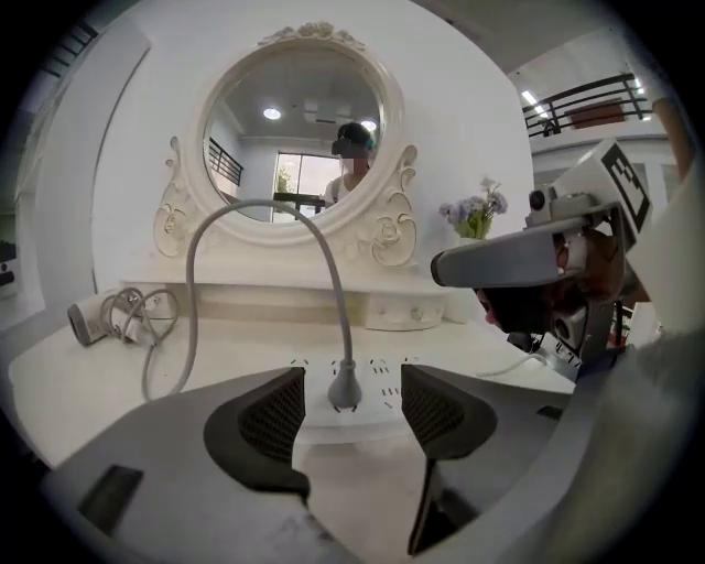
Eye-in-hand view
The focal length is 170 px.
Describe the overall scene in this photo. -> A gripper reaches toward a cream-coloured dressing table with an ornate round mirror, where a grey plug and cord sit at a white power strip. A hair-dryer-like device with a coiled cord lies on the left, and purple flowers and a second gripper-like device are on the right. The mirror reflects a person wearing a headset and a bright window.
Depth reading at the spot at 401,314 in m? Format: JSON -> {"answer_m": 0.312}
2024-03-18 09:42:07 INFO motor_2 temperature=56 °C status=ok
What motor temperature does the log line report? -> The log line reports a temperature of 56 °C for motor_2.
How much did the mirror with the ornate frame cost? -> The photo can't show what the mirror cost, so I can't tell.
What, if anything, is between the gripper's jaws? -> A grey plug, not clearly gripped
